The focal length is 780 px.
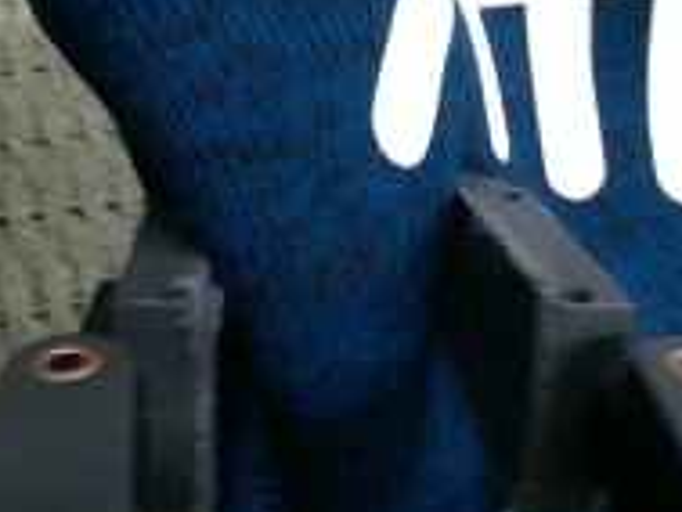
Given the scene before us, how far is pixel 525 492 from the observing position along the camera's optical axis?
0.078 metres

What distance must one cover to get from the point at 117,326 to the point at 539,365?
4.0 cm

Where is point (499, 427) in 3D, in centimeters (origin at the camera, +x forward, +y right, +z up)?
(8.2, 1.6, -1.7)

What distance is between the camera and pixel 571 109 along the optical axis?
0.130 metres

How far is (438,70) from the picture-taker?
0.095 metres

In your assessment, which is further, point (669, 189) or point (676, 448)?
point (669, 189)

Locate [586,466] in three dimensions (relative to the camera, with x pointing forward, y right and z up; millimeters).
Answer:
(77, 22, -19)

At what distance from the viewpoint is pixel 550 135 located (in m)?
0.128

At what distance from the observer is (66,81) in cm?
23.3

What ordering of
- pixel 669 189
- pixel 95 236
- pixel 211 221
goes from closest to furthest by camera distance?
pixel 211 221 < pixel 669 189 < pixel 95 236

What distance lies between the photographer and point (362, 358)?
0.090 meters

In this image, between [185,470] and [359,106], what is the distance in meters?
0.043

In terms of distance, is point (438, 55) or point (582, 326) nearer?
point (582, 326)

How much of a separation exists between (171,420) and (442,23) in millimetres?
56

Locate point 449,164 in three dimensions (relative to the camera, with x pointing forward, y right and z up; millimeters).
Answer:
(98, 13, 12)

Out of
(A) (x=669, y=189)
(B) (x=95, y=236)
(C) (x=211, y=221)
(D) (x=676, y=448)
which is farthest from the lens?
(B) (x=95, y=236)

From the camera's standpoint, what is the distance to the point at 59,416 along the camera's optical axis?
0.062m

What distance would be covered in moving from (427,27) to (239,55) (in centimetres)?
2.5

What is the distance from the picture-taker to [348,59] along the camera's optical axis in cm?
8.8

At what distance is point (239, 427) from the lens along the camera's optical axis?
0.287ft

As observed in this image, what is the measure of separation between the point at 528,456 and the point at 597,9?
0.081 m

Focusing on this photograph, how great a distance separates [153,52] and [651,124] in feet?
0.297

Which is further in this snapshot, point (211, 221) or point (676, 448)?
point (211, 221)
